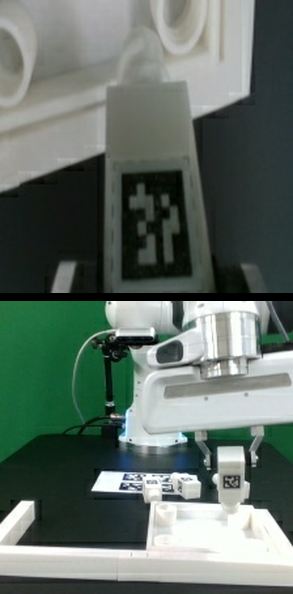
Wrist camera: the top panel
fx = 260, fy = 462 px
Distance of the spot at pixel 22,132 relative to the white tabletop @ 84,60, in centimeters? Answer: I get 5 centimeters.
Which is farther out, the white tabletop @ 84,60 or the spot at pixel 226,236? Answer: The spot at pixel 226,236.
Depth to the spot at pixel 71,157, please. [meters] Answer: Estimated at 0.19 meters.
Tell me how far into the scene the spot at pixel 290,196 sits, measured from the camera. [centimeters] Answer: Roughly 28 centimeters from the viewpoint.
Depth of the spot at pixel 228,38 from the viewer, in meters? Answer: Close to 0.18 meters.
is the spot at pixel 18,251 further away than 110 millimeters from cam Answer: yes
